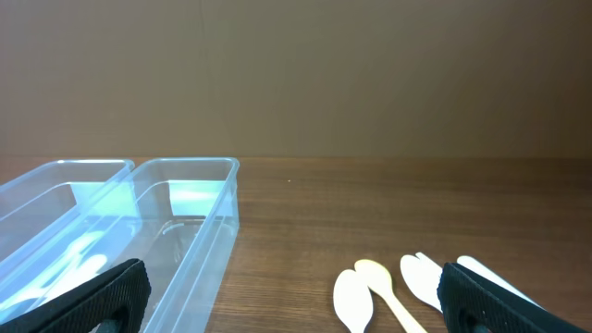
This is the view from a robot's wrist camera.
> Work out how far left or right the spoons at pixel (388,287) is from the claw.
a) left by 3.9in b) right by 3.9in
b)
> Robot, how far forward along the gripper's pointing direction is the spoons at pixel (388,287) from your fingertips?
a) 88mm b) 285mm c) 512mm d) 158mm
d)
